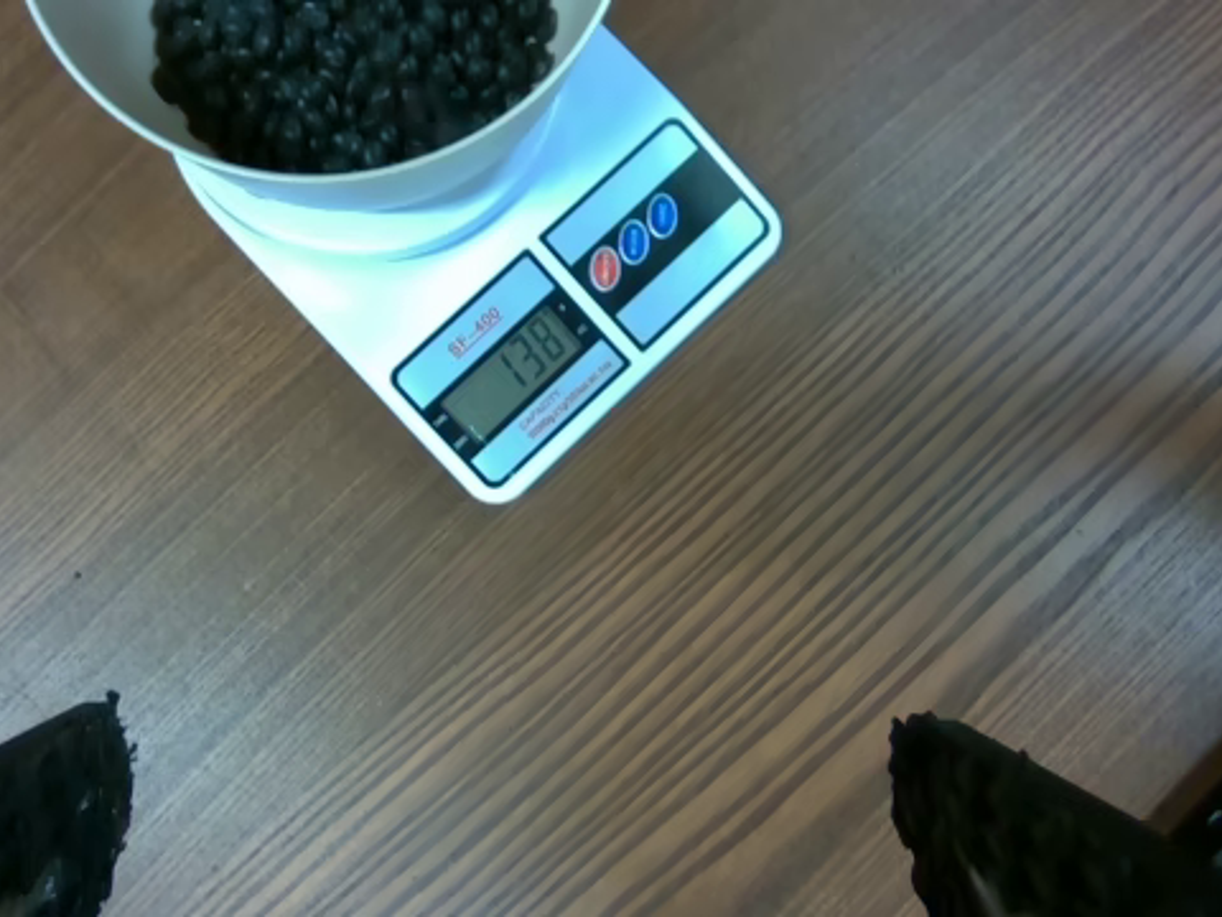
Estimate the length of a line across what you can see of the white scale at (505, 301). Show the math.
Real size ~ 15.0 cm
Edges: (334, 344), (638, 62)
Apparent size = sqrt((638 - 334)**2 + (344 - 62)**2) = 415 px
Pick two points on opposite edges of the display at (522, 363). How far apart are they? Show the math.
Real size ~ 5.2 cm
Edges: (459, 425), (564, 324)
Apparent size = sqrt((564 - 459)**2 + (425 - 324)**2) = 146 px
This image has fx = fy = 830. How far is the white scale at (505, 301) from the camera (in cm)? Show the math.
Distance = focal length * real size / apparent size = 830 * 15.0 / 415 = 30.0 cm
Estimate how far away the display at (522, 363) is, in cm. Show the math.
Distance = focal length * real size / apparent size = 830 * 5.2 / 146 = 29.6 cm
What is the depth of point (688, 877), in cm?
30.2
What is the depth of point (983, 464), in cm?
31.4
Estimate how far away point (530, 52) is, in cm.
26.4
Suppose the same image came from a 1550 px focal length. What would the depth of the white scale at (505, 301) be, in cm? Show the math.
Distance = focal length * real size / apparent size = 1550 * 15.0 / 415 = 56.0 cm
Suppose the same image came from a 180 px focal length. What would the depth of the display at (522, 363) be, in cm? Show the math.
Distance = focal length * real size / apparent size = 180 * 5.2 / 146 = 6.4 cm
